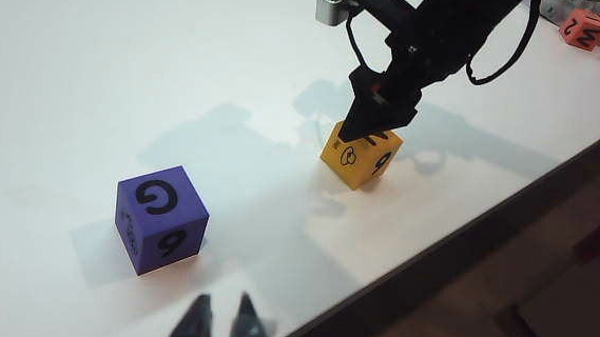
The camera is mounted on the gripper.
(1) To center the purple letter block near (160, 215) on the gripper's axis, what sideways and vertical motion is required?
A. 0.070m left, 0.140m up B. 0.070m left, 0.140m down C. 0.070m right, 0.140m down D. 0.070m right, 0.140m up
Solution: B.
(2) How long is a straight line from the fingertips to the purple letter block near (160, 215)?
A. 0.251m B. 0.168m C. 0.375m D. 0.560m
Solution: A.
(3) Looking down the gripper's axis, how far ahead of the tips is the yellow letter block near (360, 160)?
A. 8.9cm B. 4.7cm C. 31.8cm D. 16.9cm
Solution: C.
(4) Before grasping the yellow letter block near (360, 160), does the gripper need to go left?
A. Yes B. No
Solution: B.
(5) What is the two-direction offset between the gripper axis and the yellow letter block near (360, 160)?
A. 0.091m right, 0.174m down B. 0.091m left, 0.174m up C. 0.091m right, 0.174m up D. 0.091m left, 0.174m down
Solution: A.
